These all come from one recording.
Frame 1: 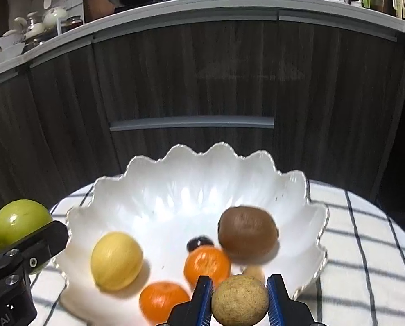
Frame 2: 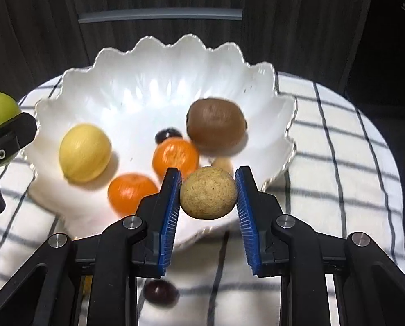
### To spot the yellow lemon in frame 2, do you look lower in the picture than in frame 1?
no

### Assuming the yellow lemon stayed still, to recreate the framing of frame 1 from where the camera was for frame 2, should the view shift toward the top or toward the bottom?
toward the top

